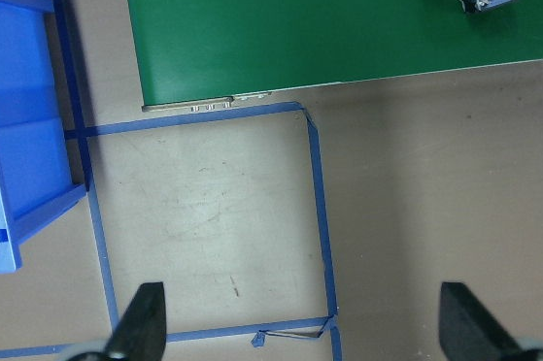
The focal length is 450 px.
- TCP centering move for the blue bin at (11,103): left 9.1 inches; up 2.2 inches
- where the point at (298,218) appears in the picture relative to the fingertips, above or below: above
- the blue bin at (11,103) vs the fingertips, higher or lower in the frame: higher
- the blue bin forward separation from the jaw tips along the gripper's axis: 8.7 inches
